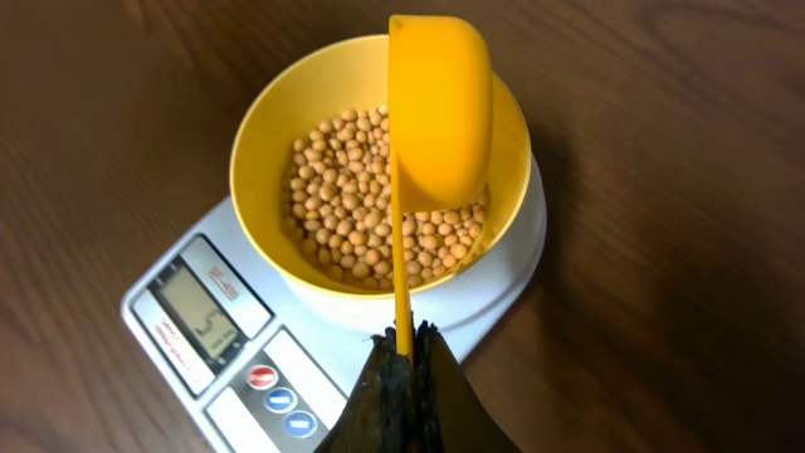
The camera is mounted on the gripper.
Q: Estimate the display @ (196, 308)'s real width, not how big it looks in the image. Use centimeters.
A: 2 centimeters
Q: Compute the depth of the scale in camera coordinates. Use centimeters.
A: 20 centimeters
